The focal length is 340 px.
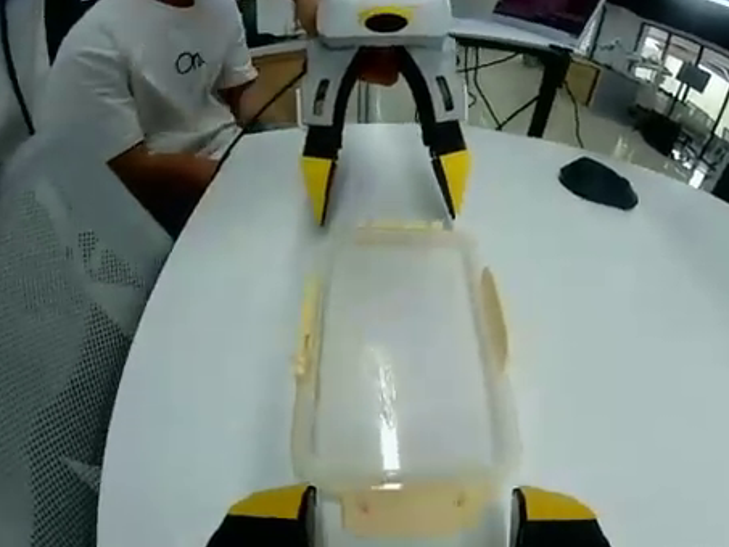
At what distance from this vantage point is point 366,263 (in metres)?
0.239

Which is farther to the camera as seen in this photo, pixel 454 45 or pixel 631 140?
pixel 631 140

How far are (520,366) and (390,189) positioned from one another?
196mm

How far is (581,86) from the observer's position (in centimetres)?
318.8

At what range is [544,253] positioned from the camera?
0.248 m

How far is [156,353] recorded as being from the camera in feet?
0.625

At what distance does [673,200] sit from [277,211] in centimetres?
55.3

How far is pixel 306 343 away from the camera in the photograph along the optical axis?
0.186 meters

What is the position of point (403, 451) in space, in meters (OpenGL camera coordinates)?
(0.017, -0.086, -0.148)

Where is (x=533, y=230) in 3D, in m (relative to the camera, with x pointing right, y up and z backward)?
(0.145, 0.041, -0.268)

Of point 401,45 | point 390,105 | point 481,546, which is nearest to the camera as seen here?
point 481,546

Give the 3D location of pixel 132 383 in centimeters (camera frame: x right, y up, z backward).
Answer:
(-15.3, -6.3, -17.5)

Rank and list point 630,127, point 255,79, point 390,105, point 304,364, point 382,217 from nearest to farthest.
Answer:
point 304,364 → point 382,217 → point 255,79 → point 390,105 → point 630,127

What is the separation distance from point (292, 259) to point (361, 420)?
0.129 m

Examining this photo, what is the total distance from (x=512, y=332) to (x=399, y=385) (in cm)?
8.1

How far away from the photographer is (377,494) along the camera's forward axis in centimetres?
13.2

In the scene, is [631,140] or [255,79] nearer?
[255,79]

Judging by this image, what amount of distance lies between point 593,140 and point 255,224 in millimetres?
3359

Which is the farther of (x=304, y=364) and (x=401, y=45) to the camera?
(x=401, y=45)

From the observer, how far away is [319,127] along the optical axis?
0.217 metres

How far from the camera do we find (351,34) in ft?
0.593

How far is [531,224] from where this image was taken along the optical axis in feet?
0.900

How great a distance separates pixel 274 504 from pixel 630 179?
0.554m
